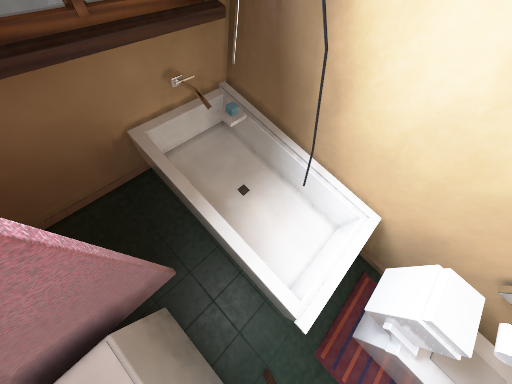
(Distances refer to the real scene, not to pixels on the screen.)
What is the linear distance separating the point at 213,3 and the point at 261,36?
0.348m

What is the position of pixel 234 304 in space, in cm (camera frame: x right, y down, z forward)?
(-17.3, 90.7, 153.9)

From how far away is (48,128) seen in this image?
107.9 centimetres

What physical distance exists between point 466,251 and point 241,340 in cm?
162.9

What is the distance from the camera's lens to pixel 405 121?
39.64 inches

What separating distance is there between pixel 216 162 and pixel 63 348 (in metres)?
1.421

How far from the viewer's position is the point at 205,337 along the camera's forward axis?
1.418m

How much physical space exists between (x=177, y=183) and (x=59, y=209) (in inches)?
41.74

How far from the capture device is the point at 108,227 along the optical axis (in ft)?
5.283

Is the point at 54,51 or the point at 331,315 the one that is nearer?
the point at 54,51

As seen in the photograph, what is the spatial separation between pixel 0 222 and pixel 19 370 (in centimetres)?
73.6

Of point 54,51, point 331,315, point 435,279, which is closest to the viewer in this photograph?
point 54,51

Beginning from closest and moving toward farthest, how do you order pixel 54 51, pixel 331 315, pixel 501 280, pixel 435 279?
pixel 54 51 < pixel 435 279 < pixel 501 280 < pixel 331 315

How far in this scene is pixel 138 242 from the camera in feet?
5.260

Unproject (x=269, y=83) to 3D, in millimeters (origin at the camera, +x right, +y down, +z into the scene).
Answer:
(105, -841, 1481)

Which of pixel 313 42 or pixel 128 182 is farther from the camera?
pixel 128 182

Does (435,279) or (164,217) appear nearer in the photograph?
(435,279)

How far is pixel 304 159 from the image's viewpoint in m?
1.553

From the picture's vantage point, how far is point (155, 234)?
1.653 m

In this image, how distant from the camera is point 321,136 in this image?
1.436 meters

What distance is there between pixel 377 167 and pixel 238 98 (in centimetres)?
125.8

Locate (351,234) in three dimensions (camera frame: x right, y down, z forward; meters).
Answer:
(0.683, 0.304, 1.366)

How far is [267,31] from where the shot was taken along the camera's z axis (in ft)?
4.079
